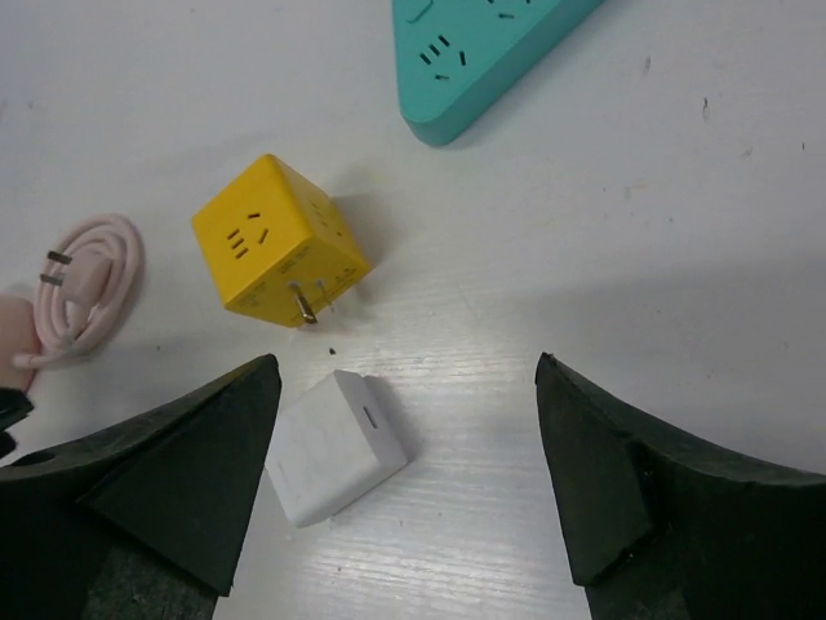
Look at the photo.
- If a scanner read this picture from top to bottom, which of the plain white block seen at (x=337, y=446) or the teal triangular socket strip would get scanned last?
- the plain white block
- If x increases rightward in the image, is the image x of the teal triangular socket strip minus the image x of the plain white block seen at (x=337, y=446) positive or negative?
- positive
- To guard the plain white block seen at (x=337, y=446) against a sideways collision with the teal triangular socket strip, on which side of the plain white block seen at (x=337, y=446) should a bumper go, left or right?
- right
